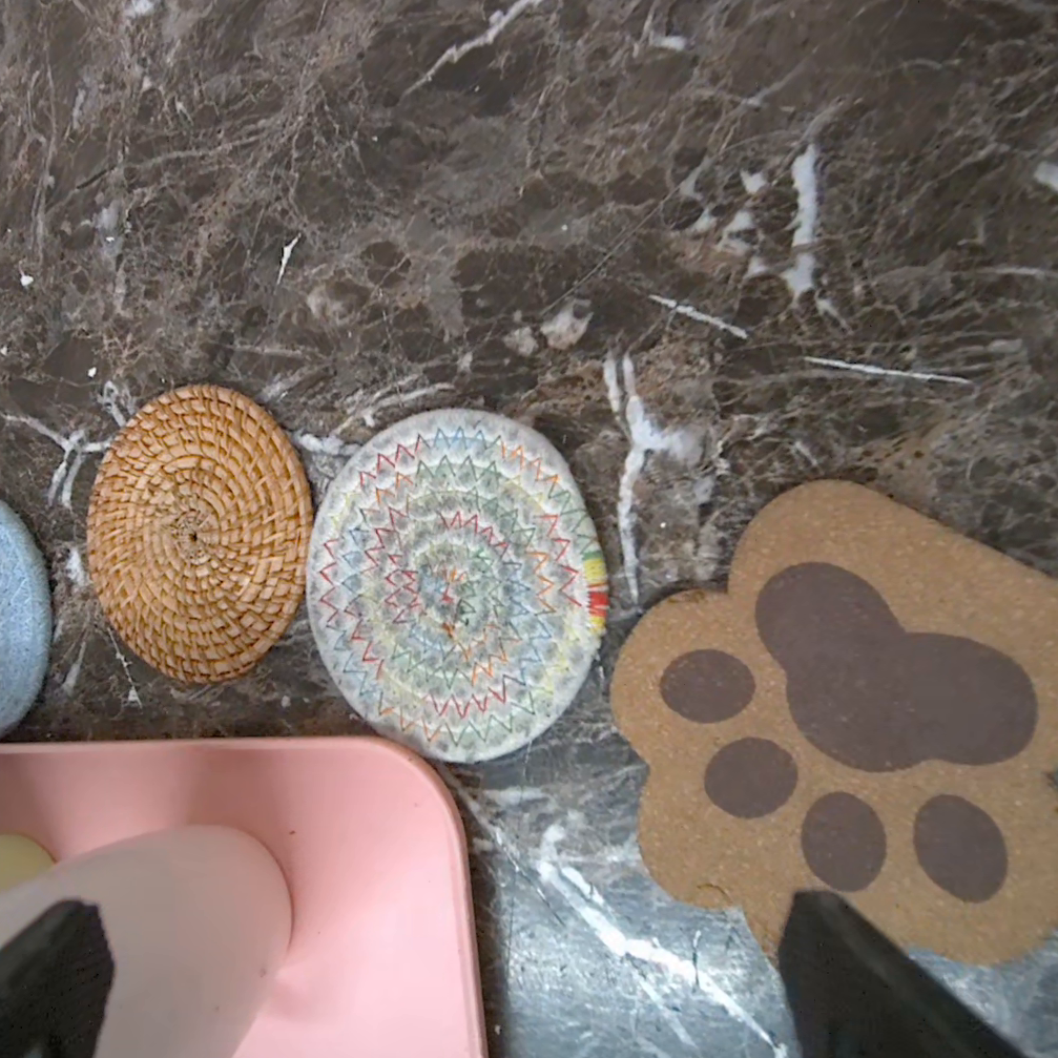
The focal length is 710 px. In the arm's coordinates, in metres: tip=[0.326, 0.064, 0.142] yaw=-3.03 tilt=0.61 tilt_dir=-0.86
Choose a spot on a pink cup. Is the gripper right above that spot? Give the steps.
Pink cup: pixel (180, 912)
Spot straight below the gripper: (608, 723)
Error right in the picture ≈ -0.117 m
Error up in the picture ≈ -0.051 m
Picture right, in the arm's axes = (cos(yaw), sin(yaw)) = (cos(-3.03), sin(-3.03)) = (-0.994, -0.111)
Picture up, in the arm's axes = (-sin(yaw), cos(yaw)) = (0.111, -0.994)
Move = error right × picture right + error up × picture up = -0.117 × (-0.994, -0.111) + (-0.051) × (0.111, -0.994) = (0.111, 0.064) m
Goal = tip + move = (0.326, 0.064) + (0.111, 0.064) = (0.437, 0.128) m
Length of the move = √(0.111² + 0.064²) = 0.128 m
Lined up (within 0.02 m)? 0.128 ≥ 0.02, so no
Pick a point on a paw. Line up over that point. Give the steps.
Paw: pixel (859, 713)
Spot straight below the gripper: (608, 723)
Error right in the picture ≈ 0.067 m
Error up in the picture ≈ 0.010 m
Picture right, in the arm's axes = (cos(yaw), sin(yaw)) = (cos(-3.03), sin(-3.03)) = (-0.994, -0.111)
Picture up, in the arm's axes = (-sin(yaw), cos(yaw)) = (0.111, -0.994)
Move = error right × picture right + error up × picture up = 0.067 × (-0.994, -0.111) + 0.010 × (0.111, -0.994) = (-0.065, -0.017) m
Goal = tip + move = (0.326, 0.064) + (-0.065, -0.017) = (0.261, 0.047) m
Length of the move = √((-0.065)² + (-0.017)²) = 0.067 m
Already lined up (within 0.02 m)? 0.067 ≥ 0.02, so no
